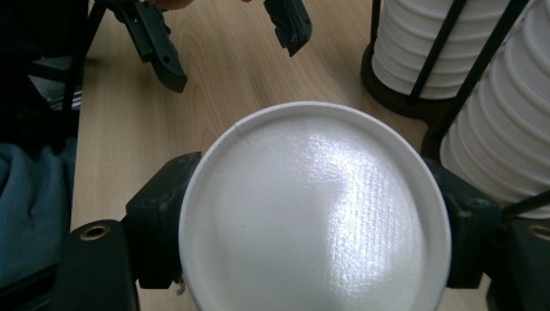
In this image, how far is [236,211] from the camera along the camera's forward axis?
0.08 m

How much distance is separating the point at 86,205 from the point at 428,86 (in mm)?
291

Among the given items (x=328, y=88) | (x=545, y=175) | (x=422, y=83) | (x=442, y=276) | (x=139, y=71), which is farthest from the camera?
(x=139, y=71)

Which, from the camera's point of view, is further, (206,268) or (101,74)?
(101,74)

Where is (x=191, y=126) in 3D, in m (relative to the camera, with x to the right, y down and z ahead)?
(-0.077, -0.027, 0.262)

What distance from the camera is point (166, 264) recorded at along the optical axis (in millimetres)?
71

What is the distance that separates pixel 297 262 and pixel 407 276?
0.03 m

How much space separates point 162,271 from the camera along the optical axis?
0.235 ft

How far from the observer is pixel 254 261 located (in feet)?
0.24

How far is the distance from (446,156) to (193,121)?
20.9 centimetres

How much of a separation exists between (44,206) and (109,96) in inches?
4.93

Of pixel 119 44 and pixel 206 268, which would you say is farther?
pixel 119 44

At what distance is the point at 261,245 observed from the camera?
74mm

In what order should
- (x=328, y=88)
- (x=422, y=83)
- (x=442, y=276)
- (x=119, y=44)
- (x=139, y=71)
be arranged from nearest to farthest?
(x=442, y=276) < (x=422, y=83) < (x=328, y=88) < (x=139, y=71) < (x=119, y=44)

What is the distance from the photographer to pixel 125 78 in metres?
0.31

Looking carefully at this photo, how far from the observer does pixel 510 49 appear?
0.437ft

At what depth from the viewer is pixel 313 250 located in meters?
0.07

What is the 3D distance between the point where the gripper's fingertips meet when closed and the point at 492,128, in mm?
111

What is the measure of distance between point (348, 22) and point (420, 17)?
0.14 m

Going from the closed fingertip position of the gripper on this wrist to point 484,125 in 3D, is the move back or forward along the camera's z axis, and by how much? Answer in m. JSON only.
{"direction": "forward", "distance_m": 0.039}

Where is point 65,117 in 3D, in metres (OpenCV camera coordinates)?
(-0.239, -0.044, 0.321)

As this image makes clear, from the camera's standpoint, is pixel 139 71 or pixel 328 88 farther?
pixel 139 71

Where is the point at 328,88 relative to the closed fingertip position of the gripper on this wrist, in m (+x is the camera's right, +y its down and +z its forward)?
(0.042, -0.068, 0.149)

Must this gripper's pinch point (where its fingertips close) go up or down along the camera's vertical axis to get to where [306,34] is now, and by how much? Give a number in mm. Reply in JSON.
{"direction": "up", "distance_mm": 80}

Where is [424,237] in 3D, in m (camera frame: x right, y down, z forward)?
(0.039, 0.022, 0.073)

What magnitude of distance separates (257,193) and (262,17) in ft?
0.99

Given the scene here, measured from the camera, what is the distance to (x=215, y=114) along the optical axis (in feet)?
0.87
